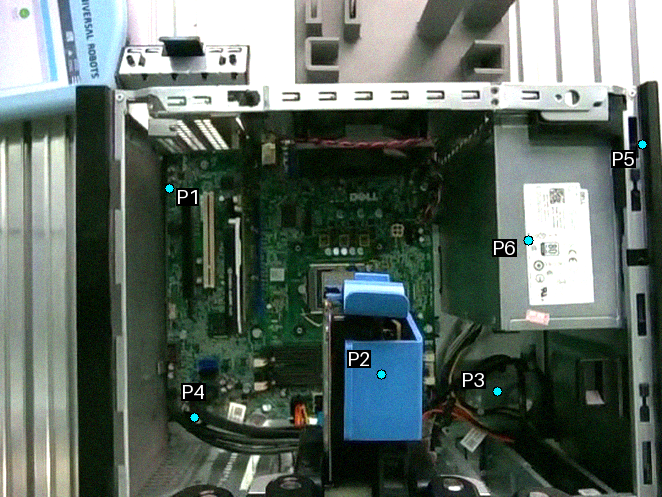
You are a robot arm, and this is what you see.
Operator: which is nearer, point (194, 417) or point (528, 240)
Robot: point (528, 240)
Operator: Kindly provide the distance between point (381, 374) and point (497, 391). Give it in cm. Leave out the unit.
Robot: 37.7
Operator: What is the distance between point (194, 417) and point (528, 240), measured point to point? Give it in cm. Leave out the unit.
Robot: 28.8
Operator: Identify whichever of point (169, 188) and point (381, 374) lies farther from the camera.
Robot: point (169, 188)
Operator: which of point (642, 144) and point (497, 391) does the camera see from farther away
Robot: point (497, 391)
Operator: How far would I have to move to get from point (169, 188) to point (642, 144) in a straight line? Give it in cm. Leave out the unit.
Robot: 37.3
